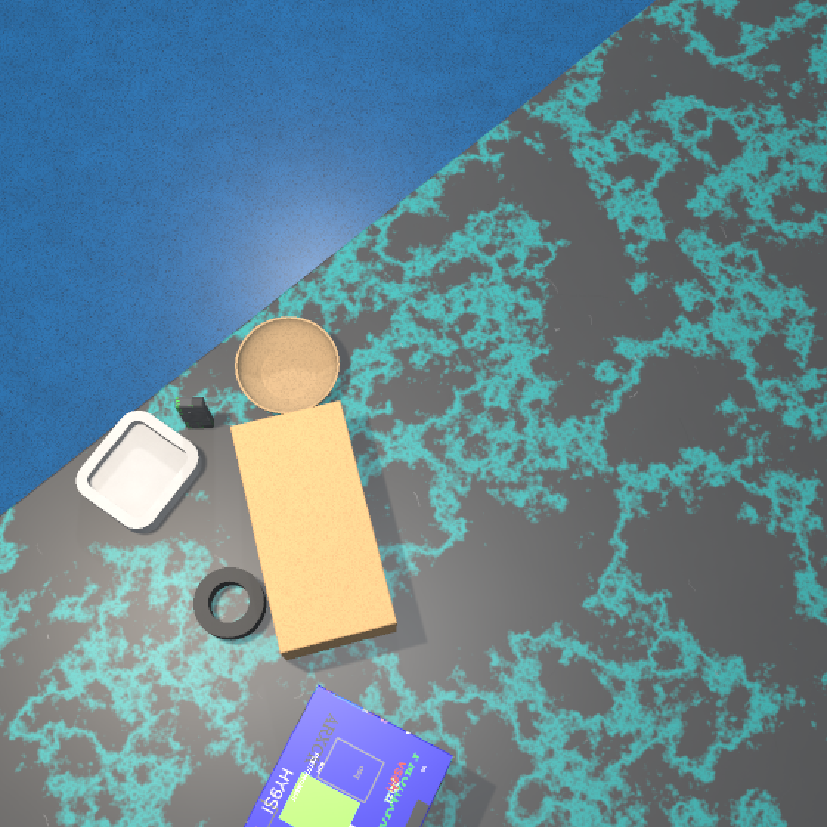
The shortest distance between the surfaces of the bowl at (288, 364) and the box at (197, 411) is 3.1 centimeters.
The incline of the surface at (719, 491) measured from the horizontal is 0 degrees.
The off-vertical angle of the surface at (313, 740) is 90 degrees.
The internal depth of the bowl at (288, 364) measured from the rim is 2.0 centimeters.
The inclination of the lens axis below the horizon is 72 degrees.
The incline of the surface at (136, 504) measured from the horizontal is 0 degrees.
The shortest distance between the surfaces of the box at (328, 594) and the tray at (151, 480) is 3.2 centimeters.
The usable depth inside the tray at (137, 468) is 1.0 centimeters.
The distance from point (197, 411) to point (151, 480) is 7.3 centimeters.
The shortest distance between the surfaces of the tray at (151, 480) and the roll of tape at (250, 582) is 6.3 centimeters.
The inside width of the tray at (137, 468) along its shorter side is 5.8 centimeters.
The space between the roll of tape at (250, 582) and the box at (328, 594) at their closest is 0.5 centimeters.
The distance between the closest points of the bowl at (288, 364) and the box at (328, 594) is 0.8 centimeters.
